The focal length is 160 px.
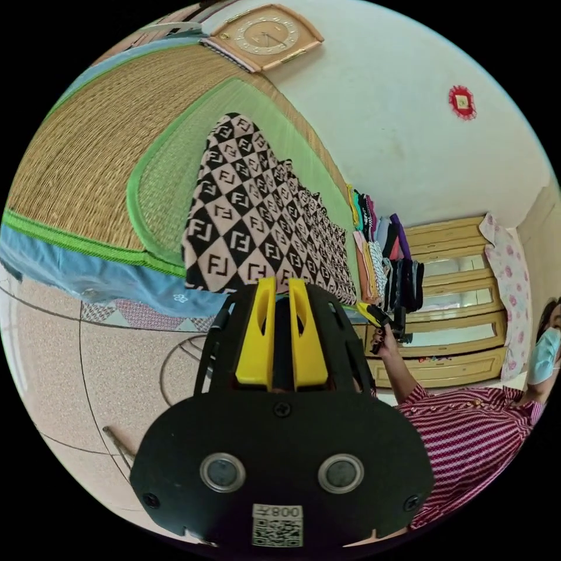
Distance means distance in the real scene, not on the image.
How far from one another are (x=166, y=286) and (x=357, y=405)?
227 mm

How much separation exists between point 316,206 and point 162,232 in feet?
1.65

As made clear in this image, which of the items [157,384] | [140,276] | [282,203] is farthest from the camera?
[157,384]

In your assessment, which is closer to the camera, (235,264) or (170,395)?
(235,264)

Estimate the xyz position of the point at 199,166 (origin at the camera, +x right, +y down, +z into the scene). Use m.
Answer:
(-0.134, -0.188, 0.214)

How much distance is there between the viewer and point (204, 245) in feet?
0.57

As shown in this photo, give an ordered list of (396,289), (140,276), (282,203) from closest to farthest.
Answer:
(140,276) < (282,203) < (396,289)

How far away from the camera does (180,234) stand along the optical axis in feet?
0.60

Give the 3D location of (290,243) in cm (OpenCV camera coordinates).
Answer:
(1.9, -6.9, 30.4)

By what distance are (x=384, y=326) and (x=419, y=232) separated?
1.72 meters

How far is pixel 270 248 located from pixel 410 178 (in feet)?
4.97

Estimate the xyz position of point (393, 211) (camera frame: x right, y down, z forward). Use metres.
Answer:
(1.157, -0.713, 1.359)

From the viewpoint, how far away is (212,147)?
0.21 m

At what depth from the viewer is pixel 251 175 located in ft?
0.89

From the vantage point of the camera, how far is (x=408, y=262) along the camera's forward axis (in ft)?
3.58

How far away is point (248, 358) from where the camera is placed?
6.8 cm

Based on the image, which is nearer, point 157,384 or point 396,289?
point 157,384

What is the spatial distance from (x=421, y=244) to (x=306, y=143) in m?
1.61

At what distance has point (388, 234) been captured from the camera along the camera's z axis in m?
1.26

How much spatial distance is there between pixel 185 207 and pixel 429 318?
2039 mm

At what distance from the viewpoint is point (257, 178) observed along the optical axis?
282mm

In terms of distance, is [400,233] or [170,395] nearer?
[170,395]

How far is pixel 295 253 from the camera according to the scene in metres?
0.30
